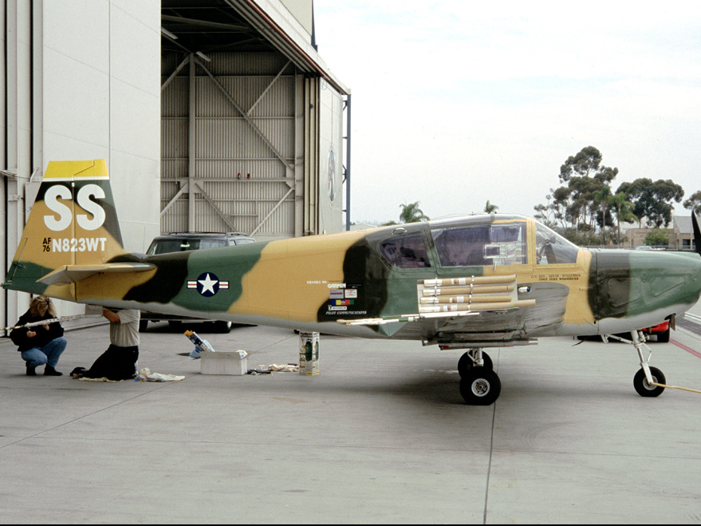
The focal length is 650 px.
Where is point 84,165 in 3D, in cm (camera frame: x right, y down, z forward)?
(-366, -134, 911)

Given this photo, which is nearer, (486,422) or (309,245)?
(486,422)

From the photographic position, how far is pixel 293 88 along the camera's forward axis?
29438 mm

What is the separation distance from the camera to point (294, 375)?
32.2 ft

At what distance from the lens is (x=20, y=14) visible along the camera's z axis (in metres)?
13.1

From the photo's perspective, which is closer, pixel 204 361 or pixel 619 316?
pixel 619 316

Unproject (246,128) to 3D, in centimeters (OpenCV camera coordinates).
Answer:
(-474, -612, 2989)

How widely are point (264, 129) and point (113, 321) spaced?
21640 millimetres

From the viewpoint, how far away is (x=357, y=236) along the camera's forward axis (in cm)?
838

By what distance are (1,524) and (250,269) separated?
15.5 feet

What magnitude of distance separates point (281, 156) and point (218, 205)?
146 inches

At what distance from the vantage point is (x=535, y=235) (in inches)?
311

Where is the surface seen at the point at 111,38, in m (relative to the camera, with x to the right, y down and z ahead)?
(-5.62, -5.27, 15.58)

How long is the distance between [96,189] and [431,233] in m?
4.60

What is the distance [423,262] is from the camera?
807 cm

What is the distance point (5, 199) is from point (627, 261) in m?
11.4

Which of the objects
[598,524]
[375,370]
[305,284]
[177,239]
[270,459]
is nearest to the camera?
[598,524]

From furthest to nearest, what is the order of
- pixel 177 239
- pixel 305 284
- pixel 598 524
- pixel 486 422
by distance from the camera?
pixel 177 239
pixel 305 284
pixel 486 422
pixel 598 524

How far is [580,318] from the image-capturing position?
26.0 ft

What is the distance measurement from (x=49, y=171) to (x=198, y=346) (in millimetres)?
3569

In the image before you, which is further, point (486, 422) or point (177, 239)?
point (177, 239)

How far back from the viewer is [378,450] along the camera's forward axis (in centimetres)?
597

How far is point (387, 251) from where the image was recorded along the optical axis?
27.0ft
